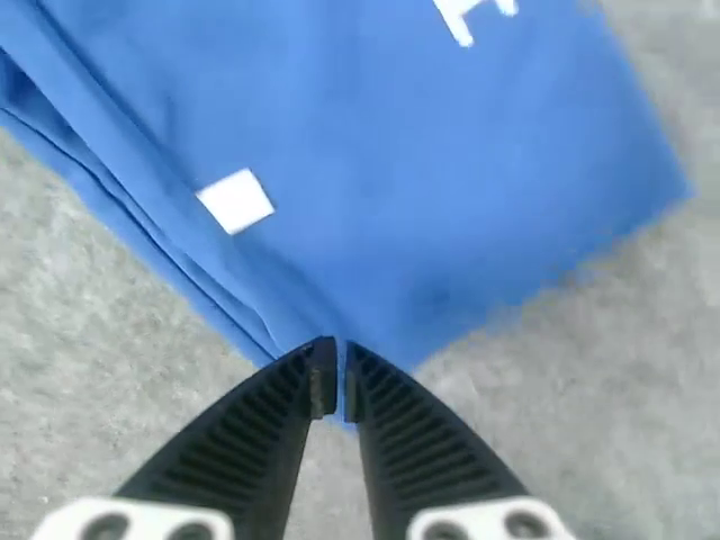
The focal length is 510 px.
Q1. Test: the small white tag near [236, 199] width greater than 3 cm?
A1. no

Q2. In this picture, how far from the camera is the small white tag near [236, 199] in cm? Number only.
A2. 16.2

